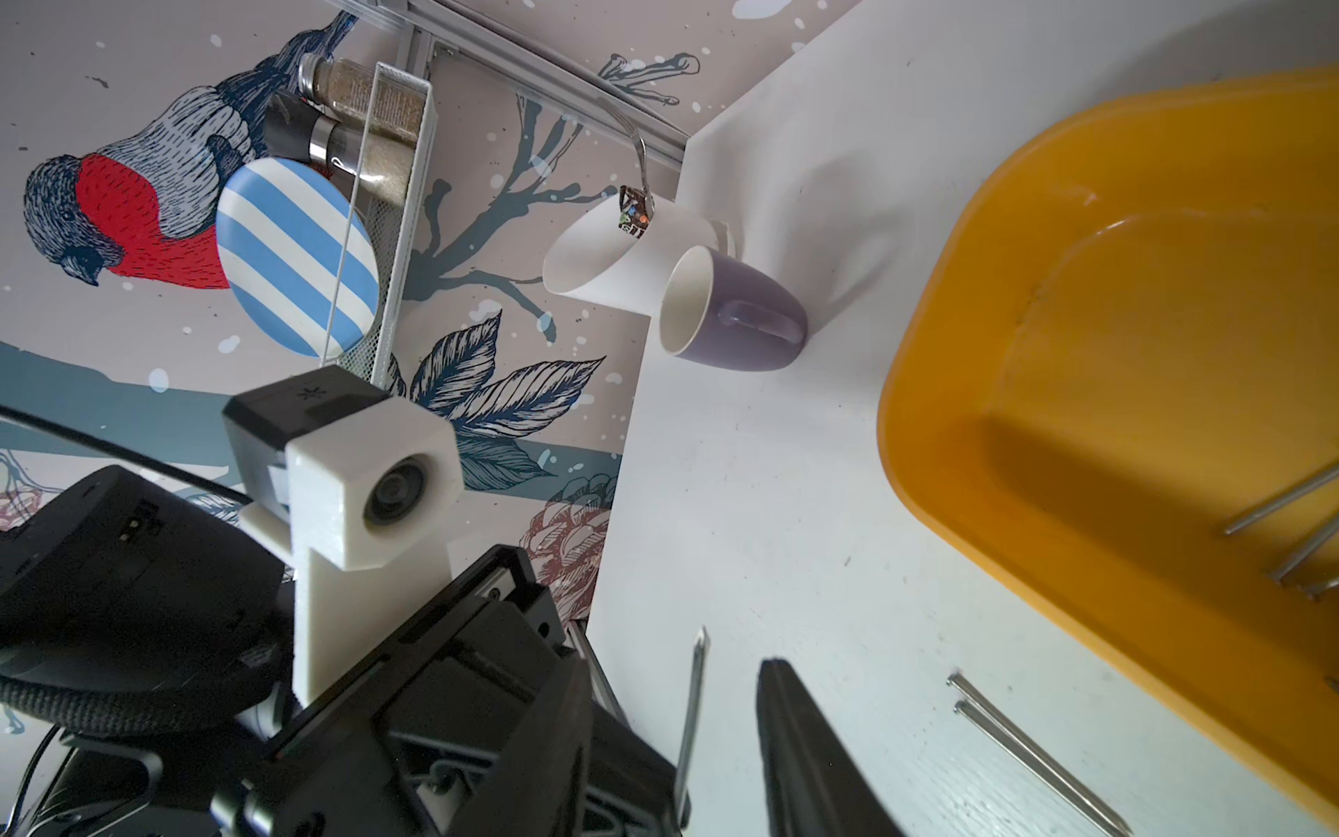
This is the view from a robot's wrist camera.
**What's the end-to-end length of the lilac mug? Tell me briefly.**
Roughly 11.7 centimeters at its longest.

